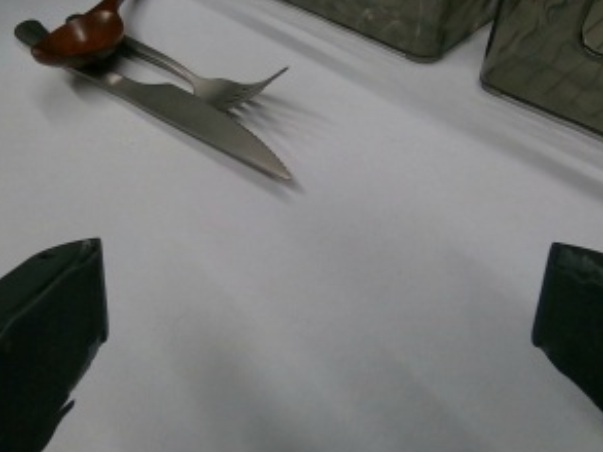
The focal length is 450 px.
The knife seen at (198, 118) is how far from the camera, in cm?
19.8 cm
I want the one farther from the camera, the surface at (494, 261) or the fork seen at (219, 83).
the fork seen at (219, 83)
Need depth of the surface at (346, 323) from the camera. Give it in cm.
14.0 cm
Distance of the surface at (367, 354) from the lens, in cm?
13.3 cm
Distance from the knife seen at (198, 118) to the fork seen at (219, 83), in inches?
1.2 in
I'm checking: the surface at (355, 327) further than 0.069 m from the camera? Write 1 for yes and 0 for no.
1
